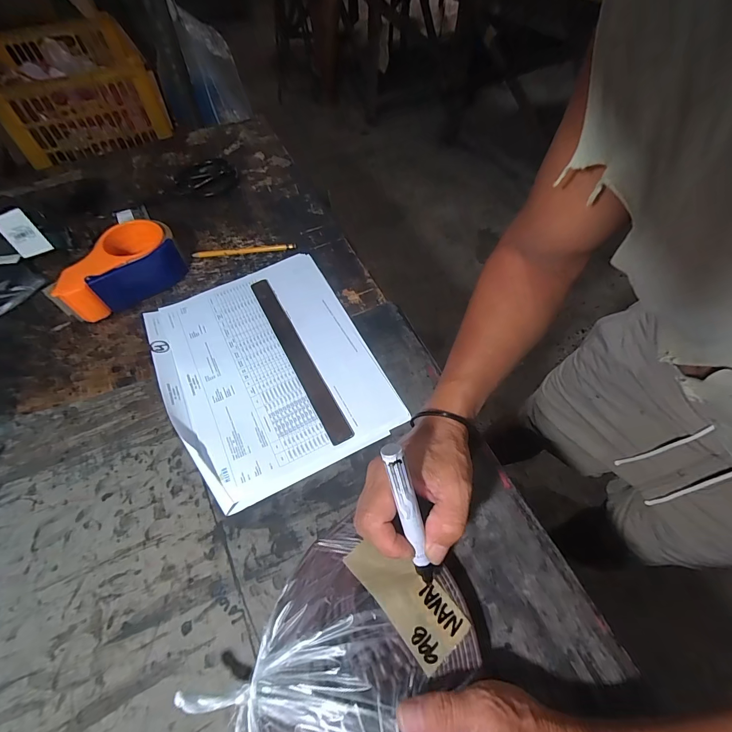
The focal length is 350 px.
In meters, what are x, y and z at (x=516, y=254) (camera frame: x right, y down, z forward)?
(0.146, -0.108, 0.337)

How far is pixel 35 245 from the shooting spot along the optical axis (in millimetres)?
508

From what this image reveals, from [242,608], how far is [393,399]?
236 mm

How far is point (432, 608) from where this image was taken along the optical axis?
0.889 feet

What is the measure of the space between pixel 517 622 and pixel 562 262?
0.314 meters

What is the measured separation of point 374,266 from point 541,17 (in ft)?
3.435

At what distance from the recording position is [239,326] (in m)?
0.456

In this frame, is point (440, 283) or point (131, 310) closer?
point (131, 310)

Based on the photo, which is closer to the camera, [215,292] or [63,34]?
[215,292]

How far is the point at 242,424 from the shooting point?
37.9 cm

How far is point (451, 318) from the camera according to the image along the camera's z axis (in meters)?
1.468

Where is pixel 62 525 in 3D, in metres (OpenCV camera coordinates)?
(-0.290, 0.153, 0.333)

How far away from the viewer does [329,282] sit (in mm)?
491

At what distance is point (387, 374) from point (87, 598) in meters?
0.345

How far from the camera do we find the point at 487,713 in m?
0.219

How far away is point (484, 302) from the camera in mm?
333

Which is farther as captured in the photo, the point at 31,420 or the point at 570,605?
the point at 31,420

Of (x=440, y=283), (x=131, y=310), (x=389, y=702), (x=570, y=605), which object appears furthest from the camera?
(x=440, y=283)

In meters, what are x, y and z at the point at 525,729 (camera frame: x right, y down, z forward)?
(0.099, 0.225, 0.216)

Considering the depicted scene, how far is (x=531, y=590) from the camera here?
0.975 feet

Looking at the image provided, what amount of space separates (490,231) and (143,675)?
194.0 cm

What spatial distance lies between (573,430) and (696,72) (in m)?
0.550

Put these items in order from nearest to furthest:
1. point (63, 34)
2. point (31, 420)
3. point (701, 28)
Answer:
point (701, 28)
point (31, 420)
point (63, 34)
